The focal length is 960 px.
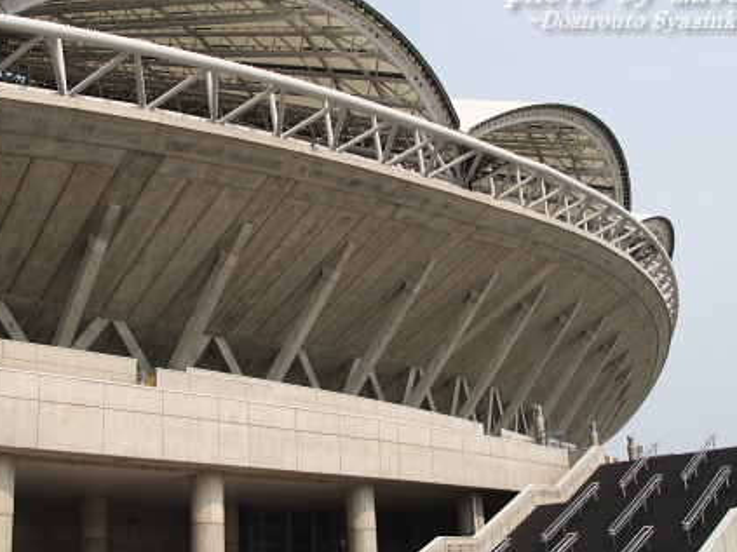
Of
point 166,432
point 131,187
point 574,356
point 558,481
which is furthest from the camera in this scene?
point 574,356

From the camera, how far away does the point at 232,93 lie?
122ft

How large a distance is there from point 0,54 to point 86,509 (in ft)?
50.1

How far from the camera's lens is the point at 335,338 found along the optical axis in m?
36.1

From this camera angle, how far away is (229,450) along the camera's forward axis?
931 inches

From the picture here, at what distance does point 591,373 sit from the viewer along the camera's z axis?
5072cm

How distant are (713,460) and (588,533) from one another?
6.03 metres

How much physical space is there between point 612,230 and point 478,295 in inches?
314

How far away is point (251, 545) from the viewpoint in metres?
31.5

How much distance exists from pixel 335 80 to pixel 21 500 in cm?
2008

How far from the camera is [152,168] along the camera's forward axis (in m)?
27.1

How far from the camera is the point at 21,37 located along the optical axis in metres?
29.1

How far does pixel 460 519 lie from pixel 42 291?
49.9ft

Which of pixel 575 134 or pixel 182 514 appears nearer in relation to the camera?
pixel 182 514

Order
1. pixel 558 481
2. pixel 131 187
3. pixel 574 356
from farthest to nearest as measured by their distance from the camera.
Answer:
1. pixel 574 356
2. pixel 558 481
3. pixel 131 187

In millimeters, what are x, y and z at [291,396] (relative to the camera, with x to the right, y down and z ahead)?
(-2313, 3621, 28764)

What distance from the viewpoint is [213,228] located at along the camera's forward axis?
29.5m

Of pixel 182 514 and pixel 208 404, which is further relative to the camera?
pixel 182 514

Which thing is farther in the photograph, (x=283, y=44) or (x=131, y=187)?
(x=283, y=44)

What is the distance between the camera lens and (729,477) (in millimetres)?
28701

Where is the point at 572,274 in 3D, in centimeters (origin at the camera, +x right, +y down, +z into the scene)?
(824, -7, 3997)

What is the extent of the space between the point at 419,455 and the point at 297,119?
15.9 meters

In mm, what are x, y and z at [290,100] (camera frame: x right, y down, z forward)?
(-3220, -7217, 39166)
